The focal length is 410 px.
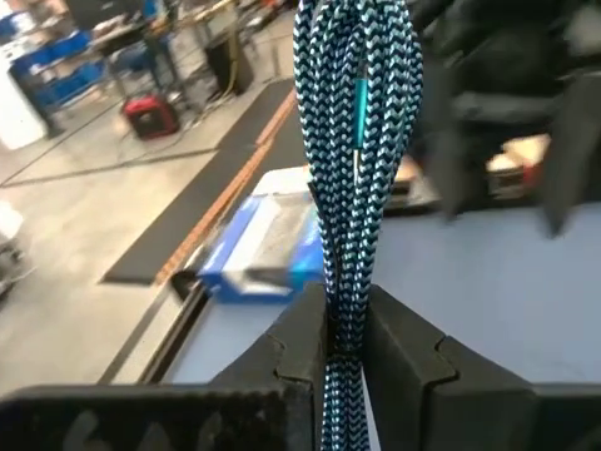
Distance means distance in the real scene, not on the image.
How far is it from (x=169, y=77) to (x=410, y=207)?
13.407 ft

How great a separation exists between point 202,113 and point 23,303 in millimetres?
2476

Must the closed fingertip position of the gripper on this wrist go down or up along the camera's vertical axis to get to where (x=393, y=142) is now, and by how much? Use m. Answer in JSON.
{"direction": "up", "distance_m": 0.040}

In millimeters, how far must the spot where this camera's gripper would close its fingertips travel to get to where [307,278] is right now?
385

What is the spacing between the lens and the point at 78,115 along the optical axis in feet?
18.292

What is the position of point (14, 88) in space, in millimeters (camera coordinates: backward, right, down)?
(-4721, -3321, -1592)

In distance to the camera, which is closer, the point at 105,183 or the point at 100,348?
the point at 100,348

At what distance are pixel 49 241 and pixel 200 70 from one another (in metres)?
2.281

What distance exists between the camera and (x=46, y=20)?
469.4cm

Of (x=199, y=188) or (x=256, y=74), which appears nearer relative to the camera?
(x=199, y=188)

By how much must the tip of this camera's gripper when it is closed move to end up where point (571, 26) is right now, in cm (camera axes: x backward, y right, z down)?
(-7.4, 11.3, -11.1)

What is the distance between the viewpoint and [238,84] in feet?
13.567

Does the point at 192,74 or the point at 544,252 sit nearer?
the point at 544,252

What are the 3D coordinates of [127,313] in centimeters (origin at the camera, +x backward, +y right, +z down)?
(-205.2, -87.7, 44.7)

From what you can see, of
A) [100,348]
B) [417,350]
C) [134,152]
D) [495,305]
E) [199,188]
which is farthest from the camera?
[134,152]

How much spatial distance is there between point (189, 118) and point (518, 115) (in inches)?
167.75

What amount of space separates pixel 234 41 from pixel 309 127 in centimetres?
430.9

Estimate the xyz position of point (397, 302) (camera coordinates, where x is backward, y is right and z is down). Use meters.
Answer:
(-0.091, 0.022, 0.017)

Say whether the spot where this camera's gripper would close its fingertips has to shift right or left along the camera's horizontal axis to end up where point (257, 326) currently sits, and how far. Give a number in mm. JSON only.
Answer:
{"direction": "left", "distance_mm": 68}

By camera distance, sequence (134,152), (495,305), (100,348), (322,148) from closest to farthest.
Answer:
(322,148) → (495,305) → (100,348) → (134,152)

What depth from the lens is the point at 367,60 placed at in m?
0.098

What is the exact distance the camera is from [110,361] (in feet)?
5.979

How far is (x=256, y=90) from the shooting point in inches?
167.10

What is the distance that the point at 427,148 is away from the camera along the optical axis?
203mm

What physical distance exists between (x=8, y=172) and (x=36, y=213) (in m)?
1.659

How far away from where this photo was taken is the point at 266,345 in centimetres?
7.0

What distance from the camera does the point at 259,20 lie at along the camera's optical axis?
467.0cm
